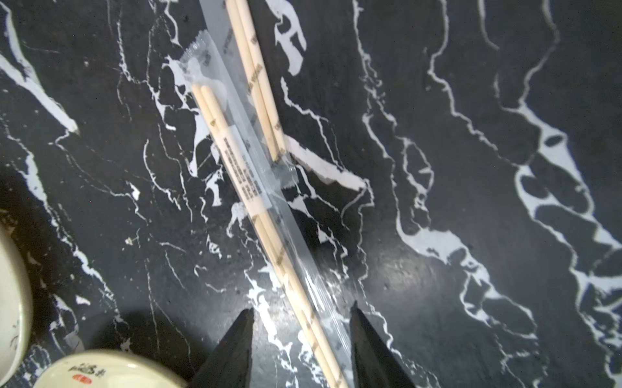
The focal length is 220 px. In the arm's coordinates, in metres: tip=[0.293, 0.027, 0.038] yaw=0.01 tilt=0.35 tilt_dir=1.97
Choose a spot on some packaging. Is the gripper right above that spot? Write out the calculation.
Packaging: at (258, 181)
Spot straight below the gripper: (318, 287)
Error right in the picture ≈ -0.031 m
Error up in the picture ≈ 0.055 m
Picture right, in the arm's axes = (cos(yaw), sin(yaw)) = (cos(0.01), sin(0.01)) = (1.000, 0.010)
Picture up, in the arm's axes = (-sin(yaw), cos(yaw)) = (-0.010, 1.000)
Move = error right × picture right + error up × picture up = -0.031 × (1.000, 0.010) + 0.055 × (-0.010, 1.000) = (-0.032, 0.055) m
Target = tip + move = (0.293, 0.027) + (-0.032, 0.055) = (0.261, 0.082) m
Length of the move = √((-0.032)² + 0.055²) = 0.064 m
Lined up (within 0.02 m)? 0.064 ≥ 0.02, so no
